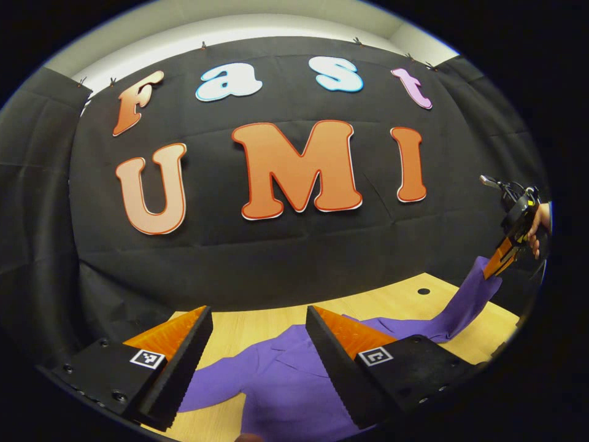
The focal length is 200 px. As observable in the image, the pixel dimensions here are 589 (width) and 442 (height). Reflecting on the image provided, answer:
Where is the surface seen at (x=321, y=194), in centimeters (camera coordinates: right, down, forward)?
(9.1, -9.8, 63.3)

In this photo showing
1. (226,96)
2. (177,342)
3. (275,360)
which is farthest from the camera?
(226,96)

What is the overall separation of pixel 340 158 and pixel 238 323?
0.777 meters

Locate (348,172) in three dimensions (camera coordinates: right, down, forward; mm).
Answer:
(187, -185, 632)

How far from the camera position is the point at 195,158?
22.51 inches

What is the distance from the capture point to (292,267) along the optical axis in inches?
27.50

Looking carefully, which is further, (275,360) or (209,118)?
(209,118)

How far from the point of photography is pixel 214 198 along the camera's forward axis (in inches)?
23.77

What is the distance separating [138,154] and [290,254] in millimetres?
735

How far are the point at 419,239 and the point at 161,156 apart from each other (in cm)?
111.5

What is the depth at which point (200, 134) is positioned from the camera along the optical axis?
56.3cm

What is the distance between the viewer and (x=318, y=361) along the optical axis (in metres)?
0.406

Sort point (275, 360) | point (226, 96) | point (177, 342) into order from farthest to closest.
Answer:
point (226, 96) → point (275, 360) → point (177, 342)

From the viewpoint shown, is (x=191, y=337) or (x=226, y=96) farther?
(x=226, y=96)

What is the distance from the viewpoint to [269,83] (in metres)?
0.571

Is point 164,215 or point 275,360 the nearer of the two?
point 275,360

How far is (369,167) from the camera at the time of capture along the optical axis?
2.120 feet

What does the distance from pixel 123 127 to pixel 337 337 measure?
1.001 m

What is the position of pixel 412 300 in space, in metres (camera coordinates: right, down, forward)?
(0.517, 0.361, 0.653)

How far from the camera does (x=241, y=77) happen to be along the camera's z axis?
1.811 feet

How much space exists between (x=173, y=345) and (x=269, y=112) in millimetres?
724

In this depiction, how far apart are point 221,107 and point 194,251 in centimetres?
61.3

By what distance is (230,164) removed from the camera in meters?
0.593
